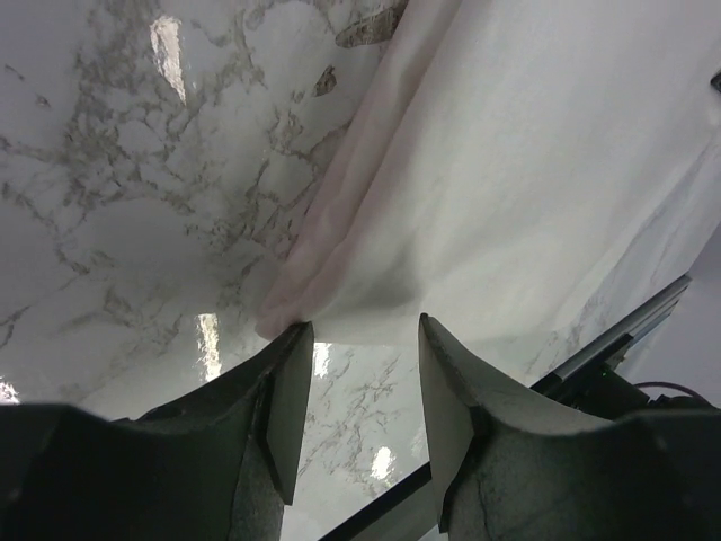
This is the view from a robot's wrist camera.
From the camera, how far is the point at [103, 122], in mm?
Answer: 91 millimetres
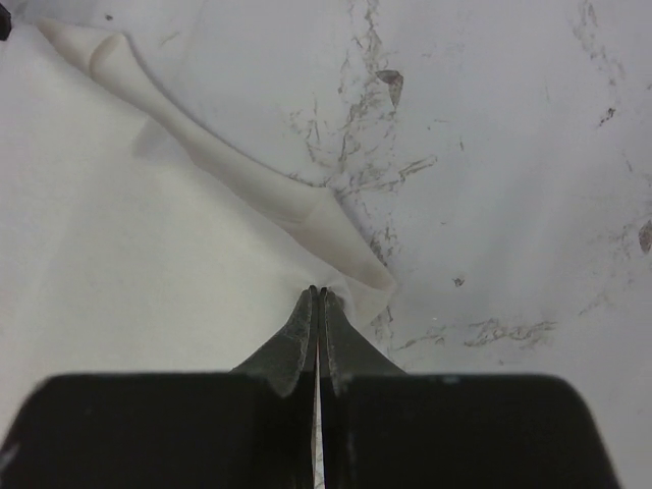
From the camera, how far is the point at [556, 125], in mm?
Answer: 177 millimetres
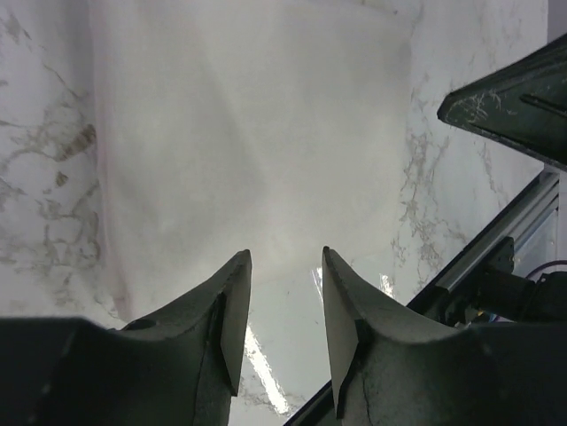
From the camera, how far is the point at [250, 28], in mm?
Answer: 235 millimetres
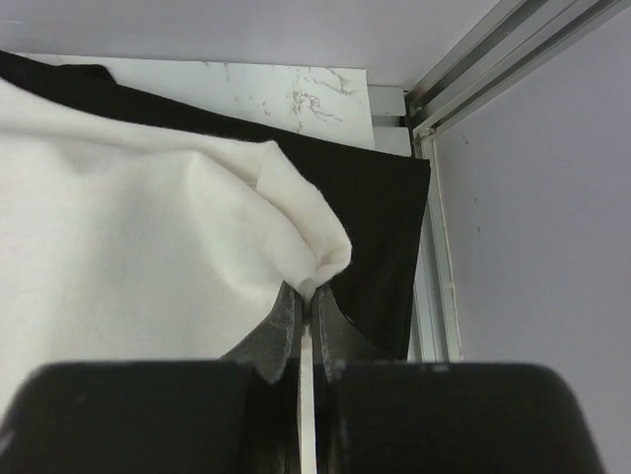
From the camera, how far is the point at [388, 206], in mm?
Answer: 239 millimetres
